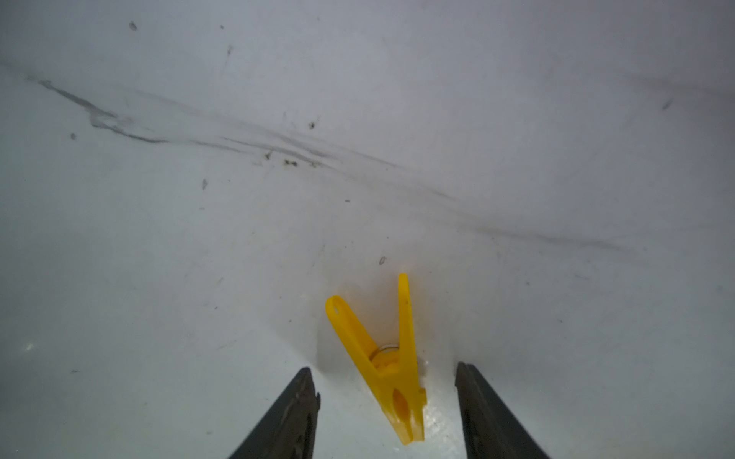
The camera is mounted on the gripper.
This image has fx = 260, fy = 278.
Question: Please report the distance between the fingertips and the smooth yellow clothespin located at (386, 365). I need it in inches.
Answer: Around 0.2 in

